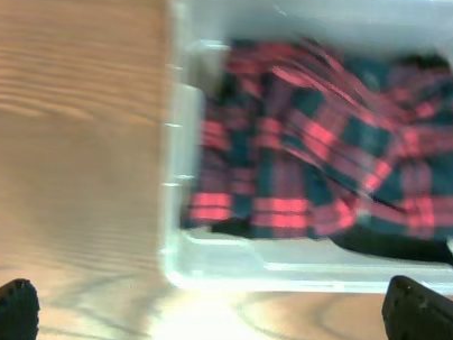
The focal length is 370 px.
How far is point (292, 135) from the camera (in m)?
0.353
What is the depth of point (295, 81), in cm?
35.4
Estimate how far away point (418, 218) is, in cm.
35.4
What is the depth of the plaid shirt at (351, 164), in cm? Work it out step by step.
Physical size ≈ 17.3 cm
Endpoints: (351, 225), (352, 56)
Size in the image = √((352 - 351)² + (225 - 56)²) = 169 px
Depth = focal length · physical size / size in the image = 370 · 17.3 / 169 = 37.9 cm
